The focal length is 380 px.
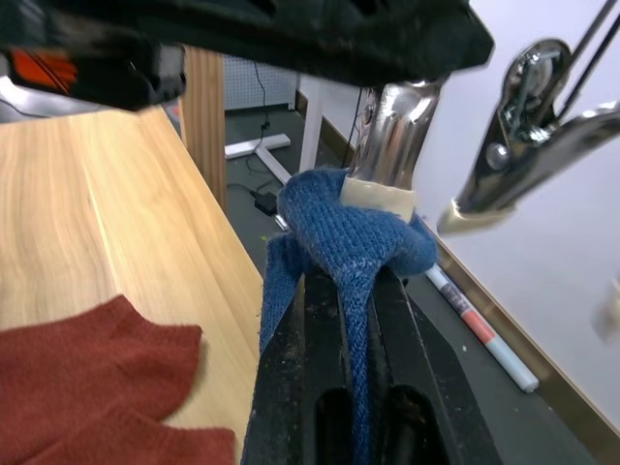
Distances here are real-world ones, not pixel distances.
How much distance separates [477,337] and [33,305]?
42.65 inches

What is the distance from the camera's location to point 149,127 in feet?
1.589

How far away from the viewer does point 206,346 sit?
27.4 centimetres

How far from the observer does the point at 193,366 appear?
26.0cm

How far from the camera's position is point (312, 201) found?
9.6 centimetres

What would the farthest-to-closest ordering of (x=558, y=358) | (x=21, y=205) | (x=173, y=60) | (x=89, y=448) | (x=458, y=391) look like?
(x=558, y=358), (x=21, y=205), (x=89, y=448), (x=173, y=60), (x=458, y=391)

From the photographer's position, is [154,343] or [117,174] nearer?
[154,343]

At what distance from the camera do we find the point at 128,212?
366 mm

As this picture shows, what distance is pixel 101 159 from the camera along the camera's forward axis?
0.423m

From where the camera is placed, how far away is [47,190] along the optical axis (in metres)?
0.376

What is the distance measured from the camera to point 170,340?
0.266 meters

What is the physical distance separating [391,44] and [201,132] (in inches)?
16.92

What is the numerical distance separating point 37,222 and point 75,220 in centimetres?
3.2

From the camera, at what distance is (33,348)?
9.87 inches

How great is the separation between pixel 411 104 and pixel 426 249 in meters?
0.036

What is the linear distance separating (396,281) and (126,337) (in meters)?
0.247

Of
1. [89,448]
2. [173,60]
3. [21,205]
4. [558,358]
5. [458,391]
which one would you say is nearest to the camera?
[458,391]

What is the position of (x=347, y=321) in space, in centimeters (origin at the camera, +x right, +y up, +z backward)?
(0.7, -1.7, -7.1)

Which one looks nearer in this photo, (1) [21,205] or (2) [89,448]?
(2) [89,448]

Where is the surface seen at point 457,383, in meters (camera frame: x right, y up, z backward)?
(0.024, -0.025, -0.060)

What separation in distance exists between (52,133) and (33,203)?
13.4cm

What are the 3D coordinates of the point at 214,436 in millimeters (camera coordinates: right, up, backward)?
(-58, -124, -225)

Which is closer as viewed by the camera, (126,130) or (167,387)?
(167,387)
